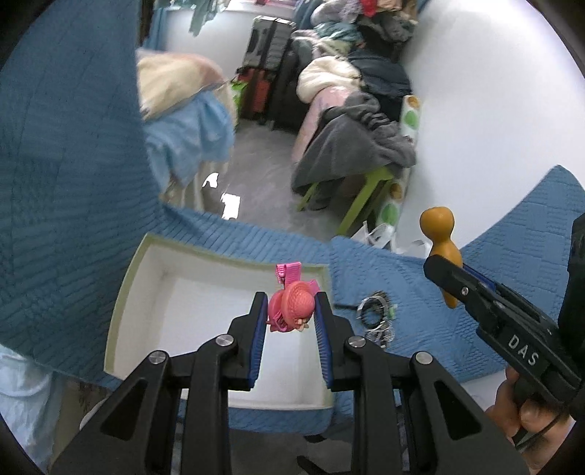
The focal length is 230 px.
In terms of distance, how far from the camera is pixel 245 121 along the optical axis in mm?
1531

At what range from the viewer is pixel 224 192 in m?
1.048

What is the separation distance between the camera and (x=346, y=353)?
7.6cm

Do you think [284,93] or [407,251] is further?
[284,93]

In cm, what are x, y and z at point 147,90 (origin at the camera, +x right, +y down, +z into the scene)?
(-26.2, -27.8, 28.2)

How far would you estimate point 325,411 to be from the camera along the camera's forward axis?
0.266 m

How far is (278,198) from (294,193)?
107 mm

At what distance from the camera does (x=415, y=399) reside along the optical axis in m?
0.052

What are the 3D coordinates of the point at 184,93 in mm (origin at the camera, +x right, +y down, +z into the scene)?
(-224, -315, 366)

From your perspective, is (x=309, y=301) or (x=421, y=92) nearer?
(x=309, y=301)

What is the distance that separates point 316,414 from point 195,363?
0.304 metres

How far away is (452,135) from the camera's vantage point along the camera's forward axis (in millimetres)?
646

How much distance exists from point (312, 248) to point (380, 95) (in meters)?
0.935

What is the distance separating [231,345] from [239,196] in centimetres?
104.5

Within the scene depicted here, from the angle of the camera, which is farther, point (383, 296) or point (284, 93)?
point (284, 93)

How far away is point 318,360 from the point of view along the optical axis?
24.7 cm

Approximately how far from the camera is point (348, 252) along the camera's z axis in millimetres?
467

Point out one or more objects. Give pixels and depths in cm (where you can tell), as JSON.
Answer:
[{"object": "pink hair clip", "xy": [293, 305], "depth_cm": 11.1}, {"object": "blue quilted bedspread", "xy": [73, 220]}, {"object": "open white box", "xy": [146, 292], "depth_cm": 26.6}]
